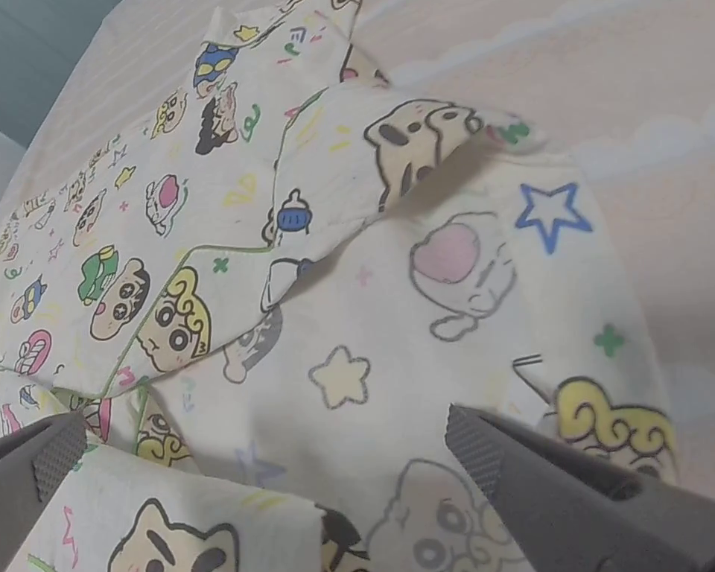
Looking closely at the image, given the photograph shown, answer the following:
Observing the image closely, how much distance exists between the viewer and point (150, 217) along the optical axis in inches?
9.01

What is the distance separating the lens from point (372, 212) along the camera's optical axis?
130 mm

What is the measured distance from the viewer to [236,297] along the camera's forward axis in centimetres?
15.9

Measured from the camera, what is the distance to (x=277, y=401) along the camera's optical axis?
141 mm

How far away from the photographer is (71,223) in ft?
0.962

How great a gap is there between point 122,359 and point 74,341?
0.275ft

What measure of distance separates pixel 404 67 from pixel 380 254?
0.110 m

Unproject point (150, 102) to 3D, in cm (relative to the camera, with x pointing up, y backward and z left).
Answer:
(18.5, -32.2, 20.4)

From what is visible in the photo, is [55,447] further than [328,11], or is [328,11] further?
[328,11]

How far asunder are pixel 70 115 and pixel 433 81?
65.9 centimetres

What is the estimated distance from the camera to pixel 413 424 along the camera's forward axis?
120 millimetres

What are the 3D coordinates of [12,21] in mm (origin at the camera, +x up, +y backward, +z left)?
(1163, -997, 1492)

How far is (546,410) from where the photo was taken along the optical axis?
0.106m

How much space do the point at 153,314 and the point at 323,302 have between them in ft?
0.260

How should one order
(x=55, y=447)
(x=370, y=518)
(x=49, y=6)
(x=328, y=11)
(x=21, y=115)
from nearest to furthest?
(x=55, y=447) < (x=370, y=518) < (x=328, y=11) < (x=49, y=6) < (x=21, y=115)

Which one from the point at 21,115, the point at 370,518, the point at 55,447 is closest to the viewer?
the point at 55,447

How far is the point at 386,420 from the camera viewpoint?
0.404 feet

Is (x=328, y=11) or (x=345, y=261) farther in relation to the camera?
(x=328, y=11)

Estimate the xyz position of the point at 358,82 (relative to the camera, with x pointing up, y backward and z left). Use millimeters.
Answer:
(88, -155, -4)

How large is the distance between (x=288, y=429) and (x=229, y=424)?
28 mm

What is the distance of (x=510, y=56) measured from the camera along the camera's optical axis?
153 millimetres

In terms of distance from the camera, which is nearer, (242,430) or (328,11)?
(242,430)

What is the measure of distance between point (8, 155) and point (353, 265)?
100.30 inches
